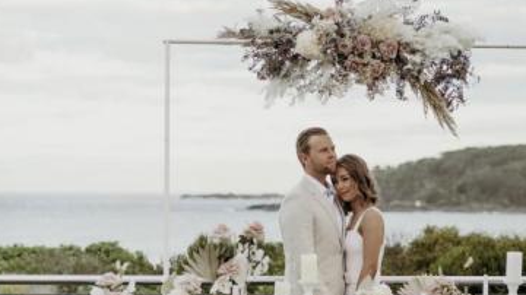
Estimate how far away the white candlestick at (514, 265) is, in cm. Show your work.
Opposite edges: (514, 250), (513, 283)
Real size ~ 14.2 cm
Size in the image = sqrt((514 - 513)**2 + (283 - 250)**2) = 33 px
Focal length ~ 1210 px
Distance = focal length * real size / size in the image = 1210 * 14.2 / 33 = 520.7 cm
